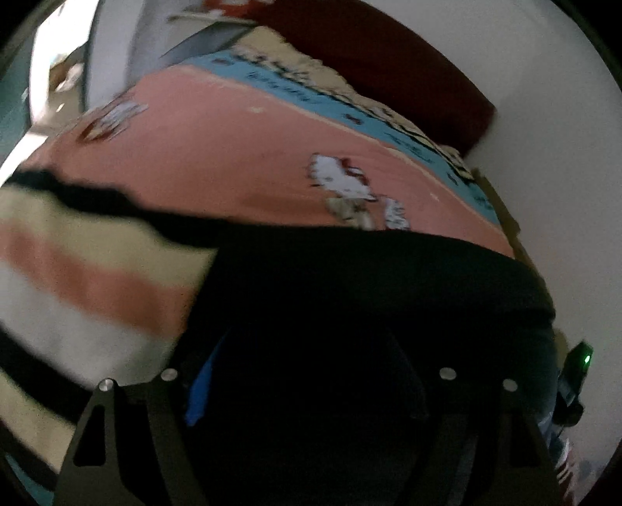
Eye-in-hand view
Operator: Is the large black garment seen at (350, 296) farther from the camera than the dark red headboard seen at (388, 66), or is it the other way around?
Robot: I think the dark red headboard.
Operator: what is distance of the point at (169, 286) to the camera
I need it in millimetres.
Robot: 152 millimetres or so.
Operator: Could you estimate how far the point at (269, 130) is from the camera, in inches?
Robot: 14.8 inches from the camera.
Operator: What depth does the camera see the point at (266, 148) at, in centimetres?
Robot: It's 33.7 centimetres away.
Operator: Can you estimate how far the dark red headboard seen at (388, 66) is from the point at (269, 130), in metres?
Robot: Roughly 1.030 metres.
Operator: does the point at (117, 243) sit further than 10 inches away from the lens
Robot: no
